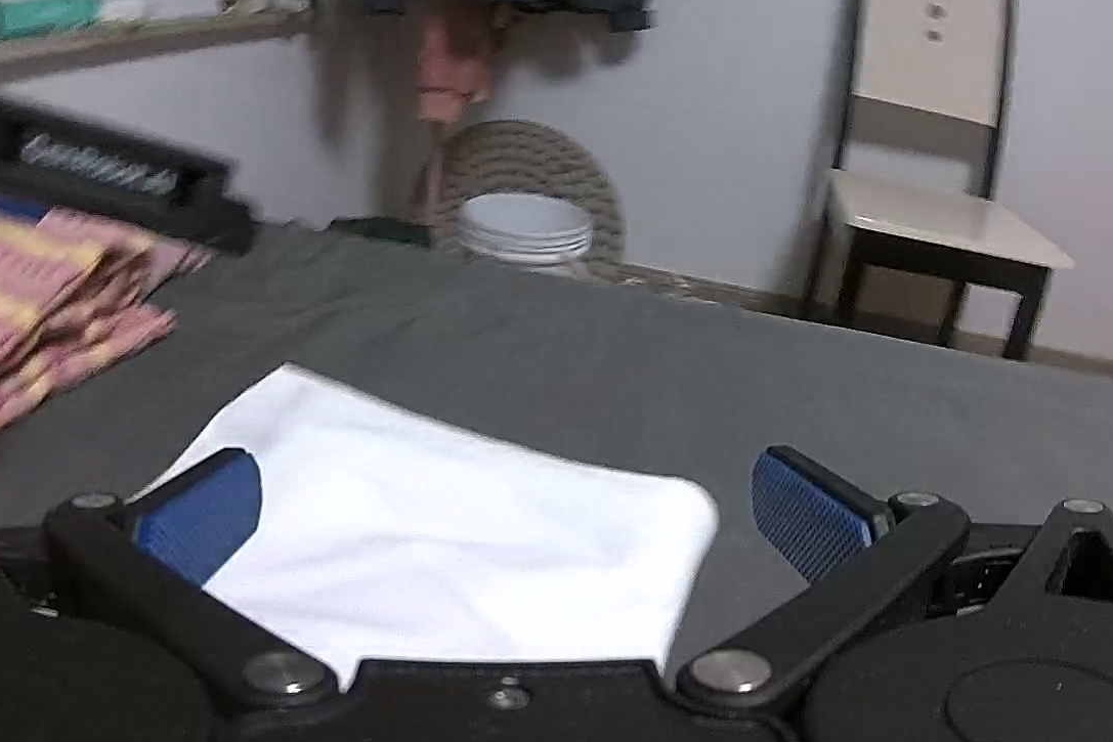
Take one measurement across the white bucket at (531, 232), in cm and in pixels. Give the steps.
True size ≈ 25.8 cm
Opposite edges: (459, 217), (591, 245)
Size in the image = √((591 - 459)² + (245 - 217)²) = 135 px
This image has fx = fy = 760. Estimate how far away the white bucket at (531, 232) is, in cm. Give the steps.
Distance = focal length × true size / size in the image = 760 × 25.8 / 135 = 145.2 cm
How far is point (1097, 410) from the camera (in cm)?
45.8
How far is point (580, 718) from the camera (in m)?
0.054
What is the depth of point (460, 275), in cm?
59.6
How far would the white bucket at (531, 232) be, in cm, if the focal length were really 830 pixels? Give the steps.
Distance = focal length × true size / size in the image = 830 × 25.8 / 135 = 158.6 cm
